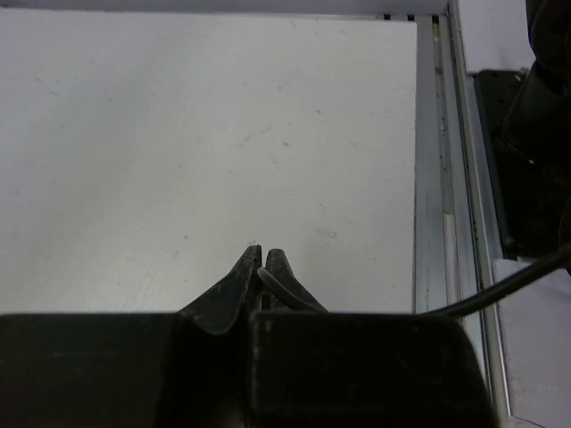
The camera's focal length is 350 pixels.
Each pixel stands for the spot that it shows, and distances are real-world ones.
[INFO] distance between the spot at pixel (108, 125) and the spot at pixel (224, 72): 5.1 inches
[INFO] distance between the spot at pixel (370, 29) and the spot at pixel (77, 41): 14.3 inches
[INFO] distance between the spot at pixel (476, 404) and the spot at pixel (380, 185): 9.7 inches
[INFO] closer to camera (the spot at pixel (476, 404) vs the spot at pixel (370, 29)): the spot at pixel (476, 404)
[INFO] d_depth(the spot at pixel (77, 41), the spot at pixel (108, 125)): 4.1 inches
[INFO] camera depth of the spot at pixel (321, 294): 8.5 inches
